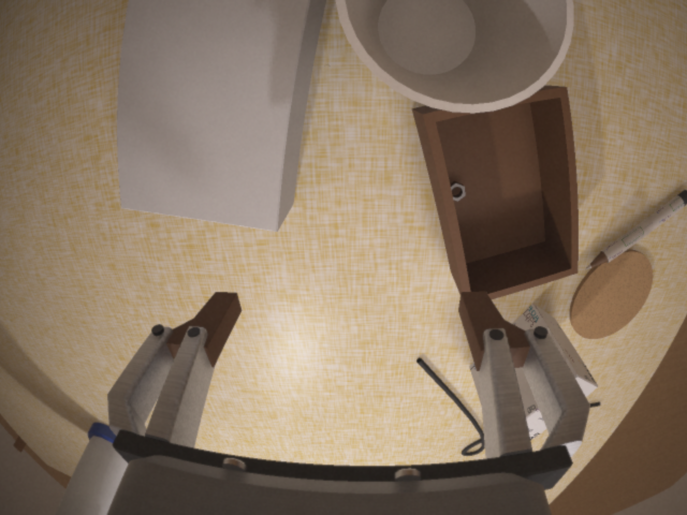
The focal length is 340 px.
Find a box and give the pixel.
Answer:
(215,107)

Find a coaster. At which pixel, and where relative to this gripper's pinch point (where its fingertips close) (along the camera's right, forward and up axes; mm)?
(611, 295), offset (214, 92, -15)

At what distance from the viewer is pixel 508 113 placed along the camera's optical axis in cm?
16.5

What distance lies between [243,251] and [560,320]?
0.810 ft

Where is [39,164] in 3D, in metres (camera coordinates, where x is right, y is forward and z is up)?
(-0.250, 0.196, 0.073)

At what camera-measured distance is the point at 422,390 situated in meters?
0.275

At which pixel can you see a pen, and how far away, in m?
(642,230), 0.182 m

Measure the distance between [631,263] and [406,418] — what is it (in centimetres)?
24.4

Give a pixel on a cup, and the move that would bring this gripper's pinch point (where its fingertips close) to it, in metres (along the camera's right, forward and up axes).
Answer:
(461, 47), offset (0.058, 0.025, 0.128)

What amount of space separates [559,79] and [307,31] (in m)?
0.144

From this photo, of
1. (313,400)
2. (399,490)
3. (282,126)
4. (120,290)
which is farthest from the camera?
(313,400)

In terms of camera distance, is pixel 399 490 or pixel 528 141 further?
pixel 528 141

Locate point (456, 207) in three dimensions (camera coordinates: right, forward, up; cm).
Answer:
(6.7, 19.4, 3.0)

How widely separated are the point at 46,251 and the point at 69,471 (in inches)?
29.23

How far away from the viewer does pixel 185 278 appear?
23.4cm

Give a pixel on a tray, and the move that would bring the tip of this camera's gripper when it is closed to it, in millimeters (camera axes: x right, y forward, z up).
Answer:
(506,191), offset (96, 62, 57)

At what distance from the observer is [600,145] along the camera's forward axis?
0.168 m

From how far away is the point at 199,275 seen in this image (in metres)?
0.232

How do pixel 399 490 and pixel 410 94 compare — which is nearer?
pixel 399 490

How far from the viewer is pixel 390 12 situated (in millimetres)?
144

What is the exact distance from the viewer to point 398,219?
204mm

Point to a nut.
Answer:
(462, 190)

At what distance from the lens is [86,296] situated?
253 mm
